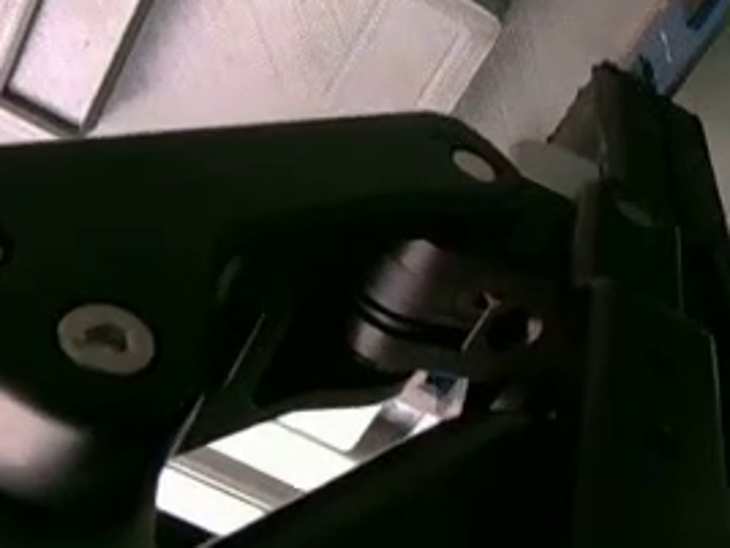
Give the depth of the surface at (x=31, y=102) relative to the camera.
1. 0.18 metres 2. 0.39 metres
-> 1. 0.18 metres
How much extra distance from the camera does the surface at (x=600, y=12) have compared with the surface at (x=93, y=230)?
1. 0.07 metres 2. 0.05 metres
-> 1. 0.07 metres
Give me the depth of the surface at (x=679, y=4).
1. 0.09 metres 2. 0.15 metres
-> 2. 0.15 metres
How far off is the surface at (x=281, y=189) from whoever took this picture?
1. 0.92 metres 2. 0.10 metres 3. 0.21 metres 4. 0.44 metres
-> 2. 0.10 metres
Find the distance between the surface at (x=93, y=230) and the surface at (x=281, y=189). Round it.
-> 0.02 metres
